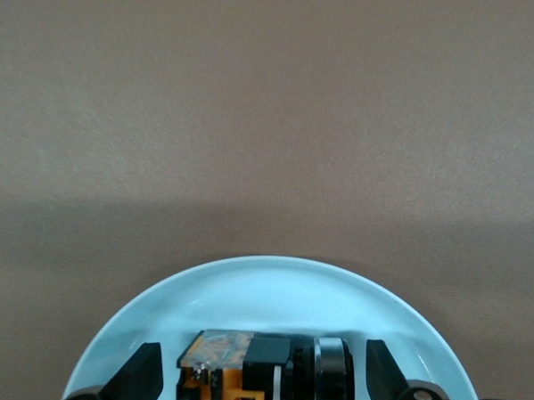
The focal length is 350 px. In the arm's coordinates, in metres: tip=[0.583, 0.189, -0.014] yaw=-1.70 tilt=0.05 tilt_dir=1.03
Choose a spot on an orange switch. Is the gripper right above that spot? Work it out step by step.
Orange switch: pixel (267, 379)
Spot straight below the gripper: (266, 348)
Error right in the image ≈ 0.004 m
Error up in the image ≈ 0.006 m, after correcting for the viewing angle (in raw pixels, the point is below the landing spot)
Image right, in the arm's axes = (cos(yaw), sin(yaw)) = (cos(-1.70), sin(-1.70)) = (-0.129, -0.992)
Image up, in the arm's axes = (-sin(yaw), cos(yaw)) = (0.992, -0.129)
Move = error right × image right + error up × image up = 0.004 × (-0.129, -0.992) + 0.006 × (0.992, -0.129) = (0.005, -0.005) m
Goal = tip + move = (0.583, 0.189) + (0.005, -0.005) = (0.588, 0.184) m
Length of the move = √(0.005² + (-0.005)²) = 0.007 m
Lined up (within 0.02 m)? 0.007 < 0.02, so yes
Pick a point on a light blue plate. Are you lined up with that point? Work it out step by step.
Light blue plate: pixel (267, 285)
Spot straight below the gripper: (266, 348)
Error right in the image ≈ 0.002 m
Error up in the image ≈ 0.033 m
Image right, in the arm's axes = (cos(yaw), sin(yaw)) = (cos(-1.70), sin(-1.70)) = (-0.129, -0.992)
Image up, in the arm's axes = (-sin(yaw), cos(yaw)) = (0.992, -0.129)
Move = error right × image right + error up × image up = 0.002 × (-0.129, -0.992) + 0.033 × (0.992, -0.129) = (0.032, -0.006) m
Goal = tip + move = (0.583, 0.189) + (0.032, -0.006) = (0.615, 0.183) m
Length of the move = √(0.032² + (-0.006)²) = 0.033 m
Lined up (within 0.02 m)? 0.033 ≥ 0.02, so no
